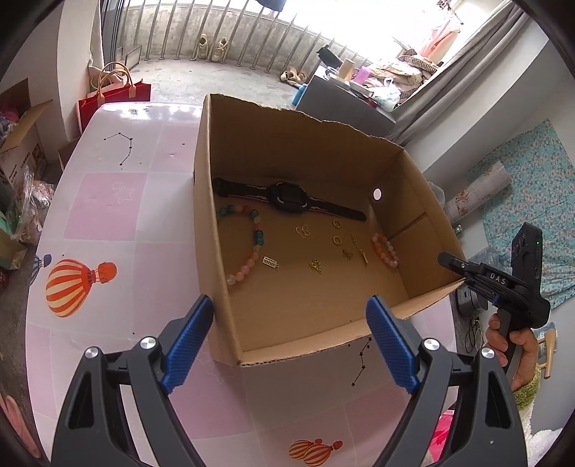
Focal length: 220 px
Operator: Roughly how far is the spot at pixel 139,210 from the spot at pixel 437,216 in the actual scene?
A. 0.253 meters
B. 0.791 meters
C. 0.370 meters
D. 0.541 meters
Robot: C
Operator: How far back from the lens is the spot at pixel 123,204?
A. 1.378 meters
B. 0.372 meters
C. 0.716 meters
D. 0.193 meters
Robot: D
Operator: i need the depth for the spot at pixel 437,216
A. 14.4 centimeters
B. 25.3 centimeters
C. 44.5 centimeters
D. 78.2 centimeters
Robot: B
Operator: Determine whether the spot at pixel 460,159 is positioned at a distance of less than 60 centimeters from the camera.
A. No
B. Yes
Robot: A
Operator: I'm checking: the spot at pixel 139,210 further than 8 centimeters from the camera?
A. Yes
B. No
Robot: A
